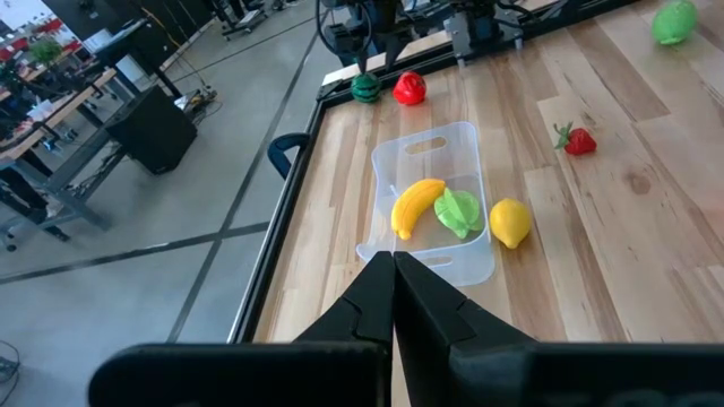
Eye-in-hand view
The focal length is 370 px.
How far must I push the gripper forward so the fingertips line up with the yellow banana seen at [421, 196]? Roughly is fine.
About 14 in.
Give the along-axis distance from the fingertip plane to the lemon. Roughly is fine.
About 11 in.
The lemon is to the right of the end effector, true? (Y/N)
Y.
Does the yellow banana seen at [421, 196] appear on the left or right relative to the tool tip?
Right.
